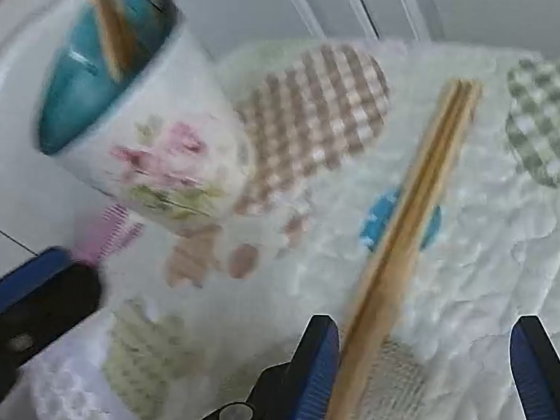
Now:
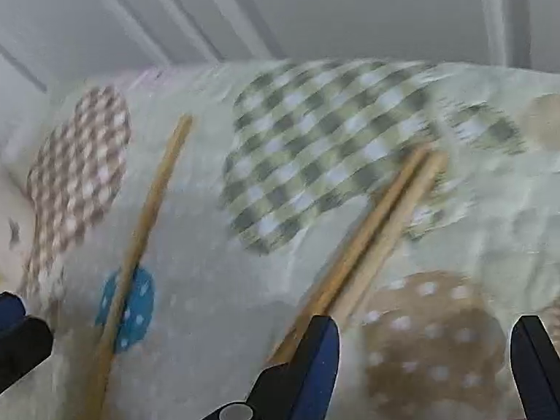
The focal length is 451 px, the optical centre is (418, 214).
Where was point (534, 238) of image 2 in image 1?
out of view
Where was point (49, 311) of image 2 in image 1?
[286, 227]
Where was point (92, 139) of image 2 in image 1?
[335, 86]
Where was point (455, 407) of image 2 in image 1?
out of view
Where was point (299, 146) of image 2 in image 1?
out of view
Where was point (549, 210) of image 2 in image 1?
out of view
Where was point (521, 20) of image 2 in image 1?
out of view
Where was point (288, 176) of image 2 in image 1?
out of view
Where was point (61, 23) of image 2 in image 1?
out of view
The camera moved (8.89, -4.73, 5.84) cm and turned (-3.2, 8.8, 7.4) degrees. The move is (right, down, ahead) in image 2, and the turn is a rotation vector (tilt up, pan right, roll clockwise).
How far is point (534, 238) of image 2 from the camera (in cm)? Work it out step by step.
Same point in image 1: out of view, so can't triangulate
Depth by eye ~ 14.4 cm
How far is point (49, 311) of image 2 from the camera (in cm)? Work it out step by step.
Same point in image 1: (286, 227)
Lens distortion: too large to triangulate
Depth by eye ~ 18.0 cm
